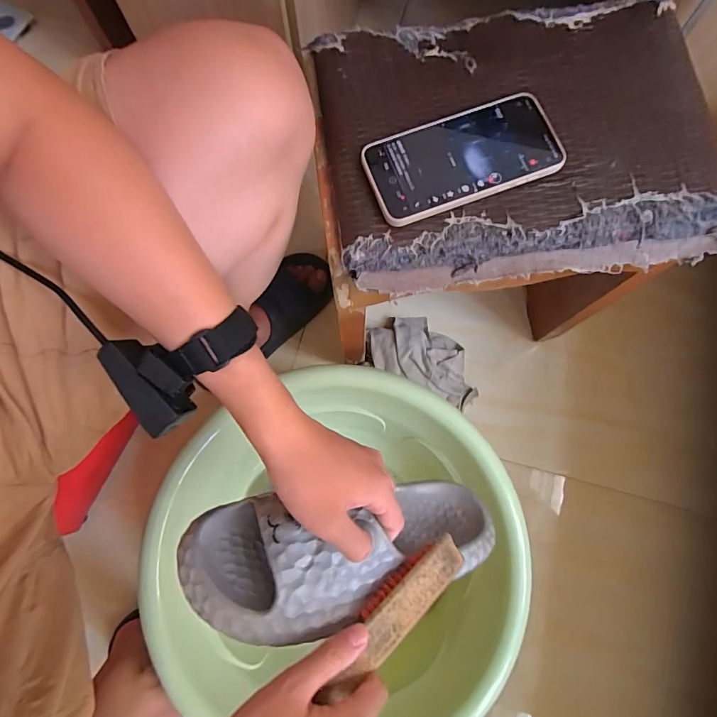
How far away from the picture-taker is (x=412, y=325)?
762 millimetres

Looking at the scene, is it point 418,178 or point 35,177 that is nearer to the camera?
point 35,177

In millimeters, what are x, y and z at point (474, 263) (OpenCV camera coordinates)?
(103, -84, 382)

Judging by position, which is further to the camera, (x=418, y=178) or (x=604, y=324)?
(x=604, y=324)

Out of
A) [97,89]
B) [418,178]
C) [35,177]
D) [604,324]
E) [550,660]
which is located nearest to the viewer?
[35,177]

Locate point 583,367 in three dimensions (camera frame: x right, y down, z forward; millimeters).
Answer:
(404, 16, 773)

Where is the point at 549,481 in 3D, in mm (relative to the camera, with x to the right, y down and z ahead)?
(319, 206, 718)

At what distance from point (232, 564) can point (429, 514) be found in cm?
20.1

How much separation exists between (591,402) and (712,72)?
19.54 inches

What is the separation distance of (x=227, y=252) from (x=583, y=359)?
0.671 meters

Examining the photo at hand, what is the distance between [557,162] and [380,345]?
0.411 meters

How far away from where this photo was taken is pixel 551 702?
66.9cm

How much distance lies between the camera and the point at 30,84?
0.231 m

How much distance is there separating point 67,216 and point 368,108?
0.272 metres

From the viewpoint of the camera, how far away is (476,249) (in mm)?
375

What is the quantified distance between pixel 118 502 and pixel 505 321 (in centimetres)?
74.8

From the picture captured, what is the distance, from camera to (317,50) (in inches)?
16.62

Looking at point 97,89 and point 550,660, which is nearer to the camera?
point 97,89

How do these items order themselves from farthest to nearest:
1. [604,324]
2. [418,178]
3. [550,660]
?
[604,324]
[550,660]
[418,178]

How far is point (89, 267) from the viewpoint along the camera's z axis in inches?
10.62

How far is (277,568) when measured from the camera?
31.6 cm

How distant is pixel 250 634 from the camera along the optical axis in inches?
11.96

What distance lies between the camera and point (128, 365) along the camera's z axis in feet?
0.940
